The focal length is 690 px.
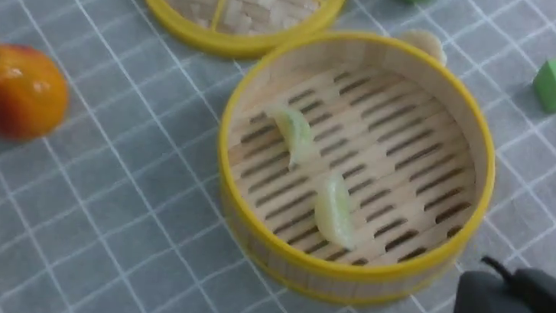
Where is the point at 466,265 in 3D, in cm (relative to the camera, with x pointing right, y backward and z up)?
(16.0, -60.1, -9.3)

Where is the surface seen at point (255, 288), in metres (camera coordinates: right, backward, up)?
(-0.019, -0.578, -0.110)

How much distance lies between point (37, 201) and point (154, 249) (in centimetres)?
11.6

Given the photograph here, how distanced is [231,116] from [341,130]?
10.3 centimetres

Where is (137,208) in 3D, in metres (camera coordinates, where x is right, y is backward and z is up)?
(-0.126, -0.610, -0.047)

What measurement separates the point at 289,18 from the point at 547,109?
0.870ft

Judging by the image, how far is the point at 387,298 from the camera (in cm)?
55.4

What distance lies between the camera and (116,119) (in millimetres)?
658

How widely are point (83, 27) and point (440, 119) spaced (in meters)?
0.373

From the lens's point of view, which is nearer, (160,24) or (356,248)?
(356,248)

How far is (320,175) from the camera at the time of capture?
0.597 metres

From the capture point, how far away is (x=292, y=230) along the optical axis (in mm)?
572

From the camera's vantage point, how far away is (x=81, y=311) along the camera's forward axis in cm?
55.9

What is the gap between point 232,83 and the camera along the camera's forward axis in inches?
26.93

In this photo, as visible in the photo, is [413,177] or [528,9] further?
[528,9]

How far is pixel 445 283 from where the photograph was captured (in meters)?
0.593

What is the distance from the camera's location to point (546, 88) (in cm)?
68.5

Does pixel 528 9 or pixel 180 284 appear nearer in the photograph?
pixel 180 284

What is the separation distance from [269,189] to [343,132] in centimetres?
8.8

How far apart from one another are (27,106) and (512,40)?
49.0 cm

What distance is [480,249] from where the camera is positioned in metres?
0.612
